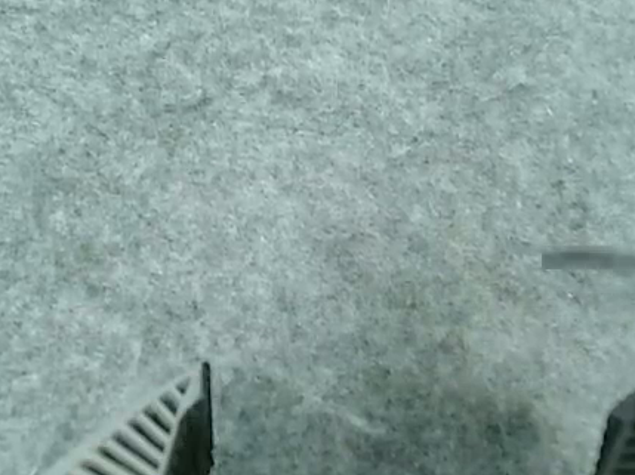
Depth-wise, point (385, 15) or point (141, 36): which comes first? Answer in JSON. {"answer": "point (141, 36)"}
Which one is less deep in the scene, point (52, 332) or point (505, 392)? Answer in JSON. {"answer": "point (52, 332)"}
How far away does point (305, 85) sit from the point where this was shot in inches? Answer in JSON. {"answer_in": 8}
